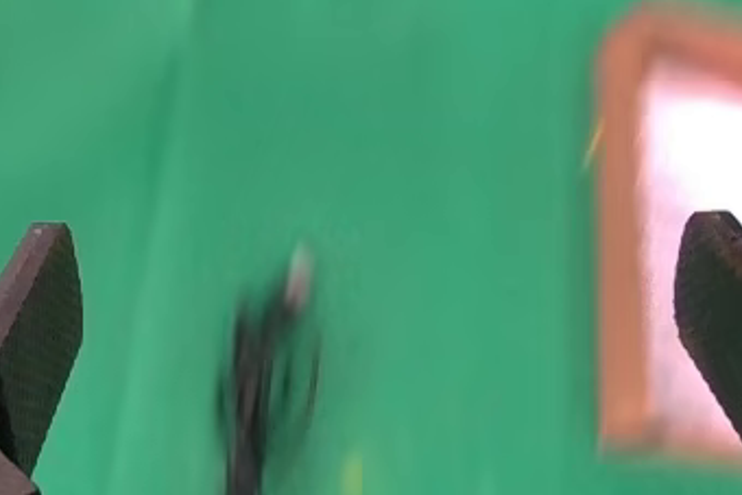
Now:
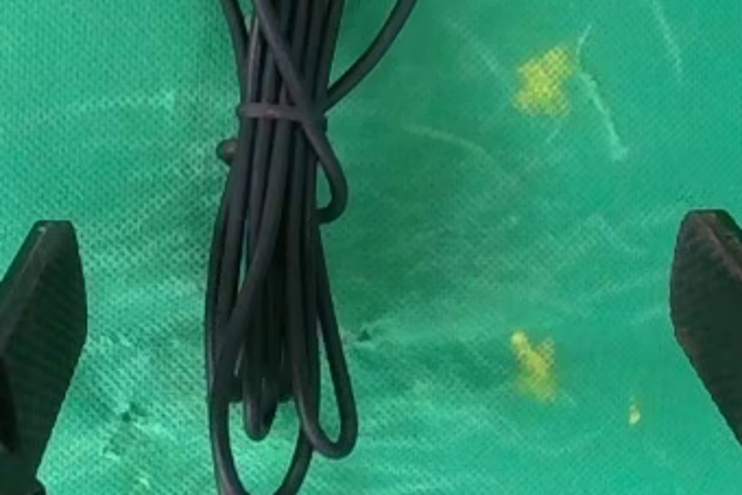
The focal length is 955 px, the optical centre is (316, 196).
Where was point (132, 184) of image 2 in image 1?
[179, 475]
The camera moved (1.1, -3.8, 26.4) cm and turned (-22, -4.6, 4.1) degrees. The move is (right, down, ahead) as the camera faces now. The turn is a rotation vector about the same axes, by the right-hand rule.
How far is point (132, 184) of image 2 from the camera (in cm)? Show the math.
Match in image 1: (179, 475)
Lens distortion: small
Corrected for the turn = (179, 475) rotated by (22, 4.6, -4.1) degrees = (267, 106)
Shift in x = 267 - 132 = 135 px
Pixels from centre = 267 - 316 = -49 px
Depth = (focal length * move right - pixels from centre * move ahead) / shift = (955 * 1.1 - (-49) * 26.4) / 135 = (1050.5 - (-1293.6)) / 135 = 2344.1 / 135 = 17.4 cm
